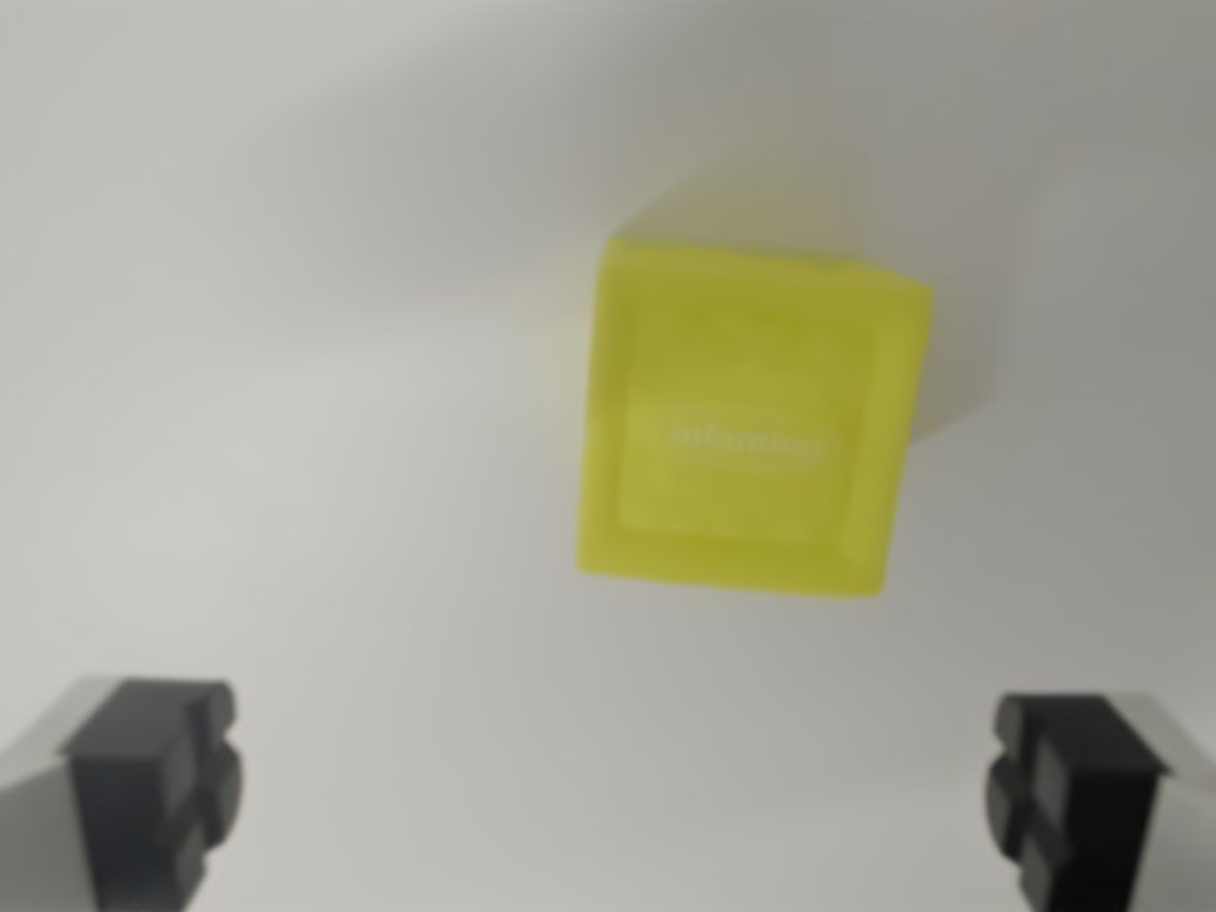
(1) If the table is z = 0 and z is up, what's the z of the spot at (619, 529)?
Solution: Roughly 5.4 cm.
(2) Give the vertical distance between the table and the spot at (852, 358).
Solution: Roughly 5.5 cm.
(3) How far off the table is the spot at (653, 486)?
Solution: Roughly 5.4 cm.
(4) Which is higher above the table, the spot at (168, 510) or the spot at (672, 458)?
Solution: The spot at (672, 458).
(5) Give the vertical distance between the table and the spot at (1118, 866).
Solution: Roughly 13.1 cm.
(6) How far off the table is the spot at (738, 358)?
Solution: Roughly 5.4 cm.
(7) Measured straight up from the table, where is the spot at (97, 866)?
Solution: Roughly 13.2 cm.
